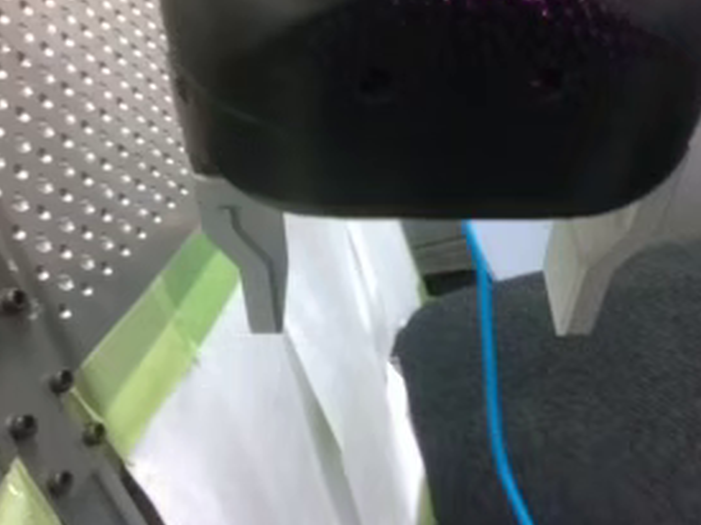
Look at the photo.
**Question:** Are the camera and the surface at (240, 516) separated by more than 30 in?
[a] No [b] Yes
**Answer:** a

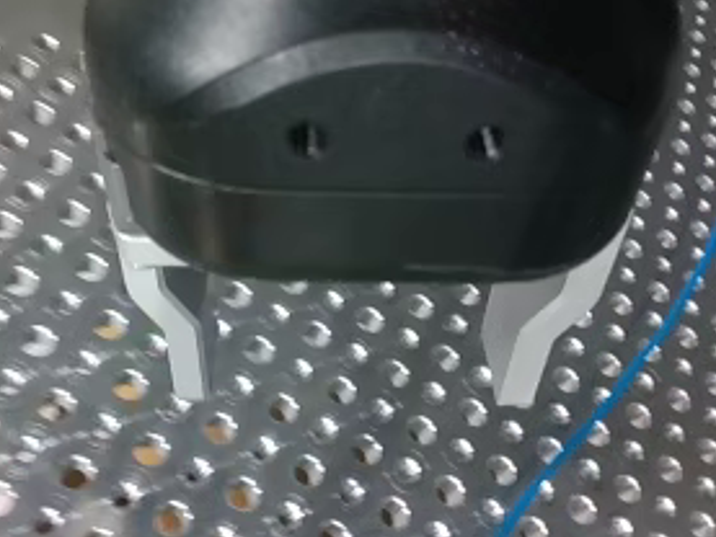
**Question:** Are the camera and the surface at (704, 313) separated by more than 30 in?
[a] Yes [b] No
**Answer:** b

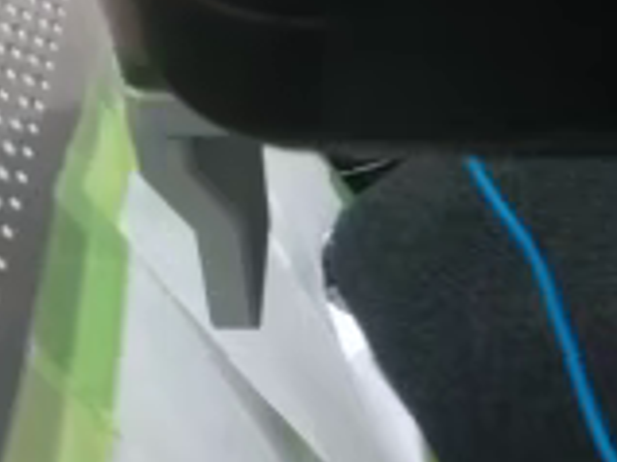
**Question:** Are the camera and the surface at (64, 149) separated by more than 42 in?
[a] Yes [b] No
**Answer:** b

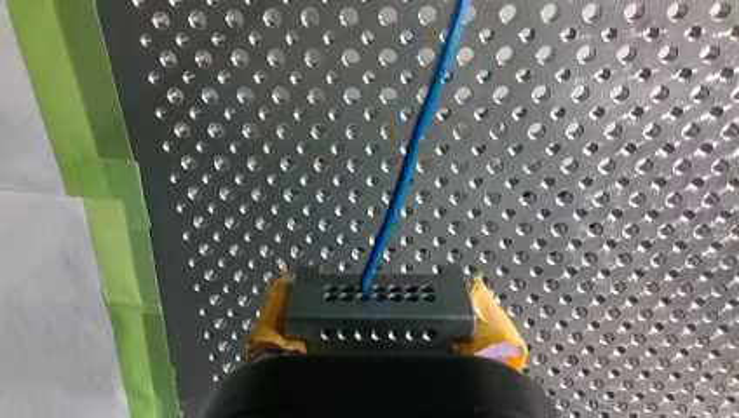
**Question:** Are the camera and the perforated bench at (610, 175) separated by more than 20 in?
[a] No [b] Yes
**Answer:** a

